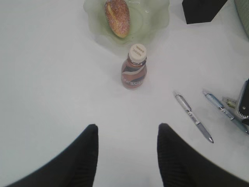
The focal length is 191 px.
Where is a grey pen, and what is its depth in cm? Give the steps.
Pixel: (193, 117)
Edge pixels: (176, 93), (211, 142)
Size in pixels = √((211 - 176)² + (142 - 93)²) = 60 px
Real size ≈ 14.0 cm
Distance = focal length · real size / size in pixels = 191 · 14.0 / 60 = 44.6 cm
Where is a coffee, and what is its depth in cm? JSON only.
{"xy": [135, 68], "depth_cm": 37.1}
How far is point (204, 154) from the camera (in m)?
0.45
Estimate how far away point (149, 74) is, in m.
0.50
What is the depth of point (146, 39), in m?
0.52
